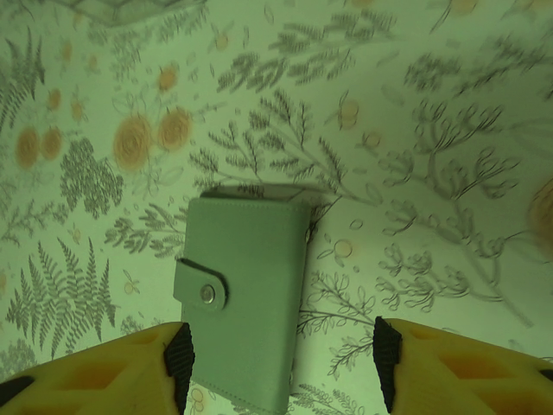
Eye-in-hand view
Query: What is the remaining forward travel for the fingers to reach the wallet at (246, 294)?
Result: 6.7 cm
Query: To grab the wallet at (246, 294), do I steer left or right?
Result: Left
